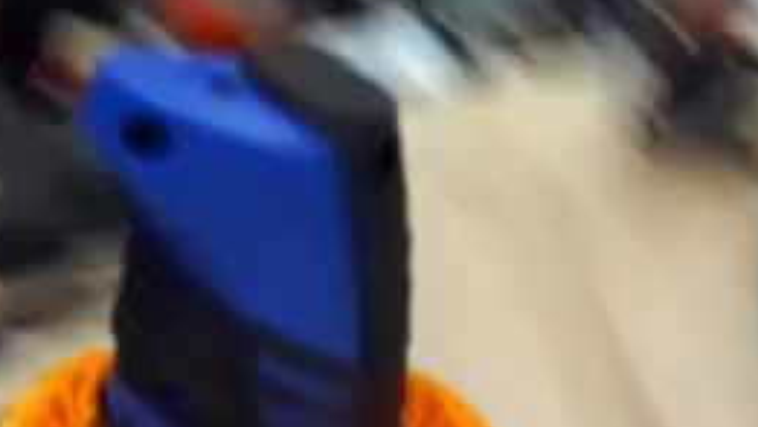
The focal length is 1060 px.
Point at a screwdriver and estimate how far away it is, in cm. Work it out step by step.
Pixel: (257, 338)
Edge pixels: (107, 384), (405, 359)
Size in pixels = sqrt((405 - 107)**2 + (384 - 359)**2) = 299 px
True size ~ 4.7 cm
Distance = focal length * true size / size in pixels = 1060 * 4.7 / 299 = 16.7 cm
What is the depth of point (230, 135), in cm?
15.0
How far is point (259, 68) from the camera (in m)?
0.160
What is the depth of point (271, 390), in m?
0.163
